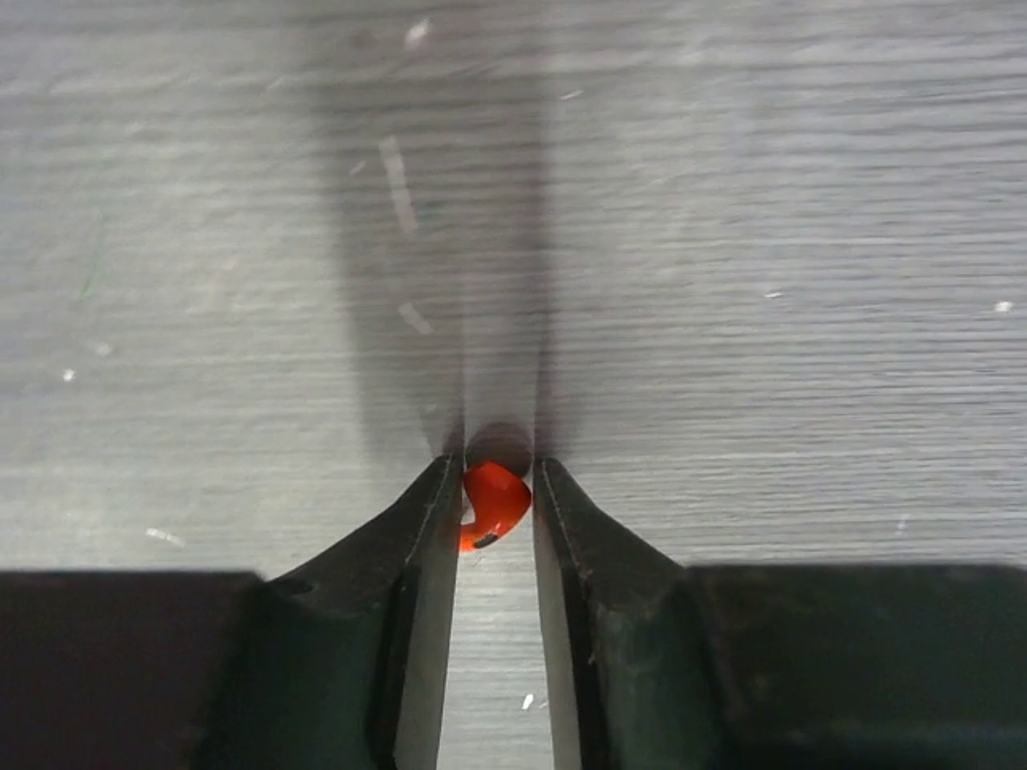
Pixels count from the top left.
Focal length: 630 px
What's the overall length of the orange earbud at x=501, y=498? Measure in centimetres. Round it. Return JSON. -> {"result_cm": 2}
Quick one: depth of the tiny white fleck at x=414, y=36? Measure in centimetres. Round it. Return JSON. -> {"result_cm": 10}
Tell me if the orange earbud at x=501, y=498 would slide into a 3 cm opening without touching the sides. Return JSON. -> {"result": true}
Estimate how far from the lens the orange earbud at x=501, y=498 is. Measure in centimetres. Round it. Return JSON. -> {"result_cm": 15}
